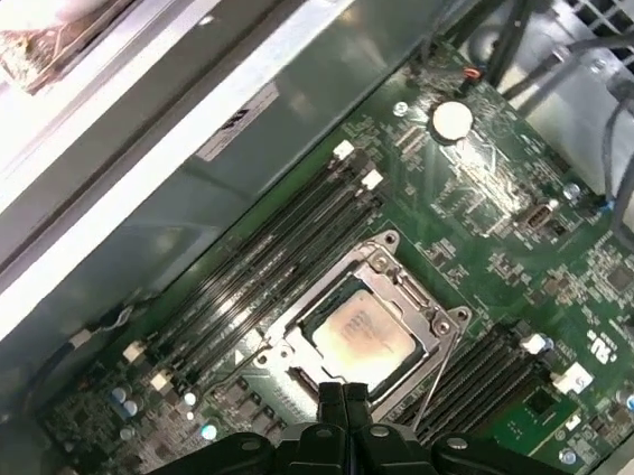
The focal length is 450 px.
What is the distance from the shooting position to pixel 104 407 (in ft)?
0.789

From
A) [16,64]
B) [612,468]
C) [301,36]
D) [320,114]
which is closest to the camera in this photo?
[301,36]

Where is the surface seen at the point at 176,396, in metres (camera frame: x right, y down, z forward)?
(-0.070, 0.079, 0.221)

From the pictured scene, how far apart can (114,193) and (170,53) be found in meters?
0.030

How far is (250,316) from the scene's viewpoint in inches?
9.35

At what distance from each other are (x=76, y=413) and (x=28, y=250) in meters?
0.191

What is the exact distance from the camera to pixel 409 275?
9.18 inches

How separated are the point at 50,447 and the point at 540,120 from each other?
0.318 meters

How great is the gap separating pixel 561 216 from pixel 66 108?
11.47 inches

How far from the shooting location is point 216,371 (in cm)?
23.9

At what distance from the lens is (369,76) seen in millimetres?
211

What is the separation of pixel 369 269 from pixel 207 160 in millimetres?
120

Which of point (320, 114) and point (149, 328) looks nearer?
point (320, 114)

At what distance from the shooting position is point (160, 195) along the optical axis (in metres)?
0.128

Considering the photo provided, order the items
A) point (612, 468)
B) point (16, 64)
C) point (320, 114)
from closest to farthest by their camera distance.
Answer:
point (320, 114)
point (612, 468)
point (16, 64)

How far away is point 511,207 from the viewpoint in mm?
236

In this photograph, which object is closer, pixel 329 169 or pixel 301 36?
pixel 301 36

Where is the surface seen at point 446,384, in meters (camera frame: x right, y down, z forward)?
(0.068, 0.077, 0.234)

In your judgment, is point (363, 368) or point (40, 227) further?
point (363, 368)

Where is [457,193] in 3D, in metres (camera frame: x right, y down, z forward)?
(0.075, -0.024, 0.236)

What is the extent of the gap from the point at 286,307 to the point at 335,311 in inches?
1.07

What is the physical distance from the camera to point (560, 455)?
0.772 ft

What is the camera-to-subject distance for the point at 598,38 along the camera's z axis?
0.236 meters
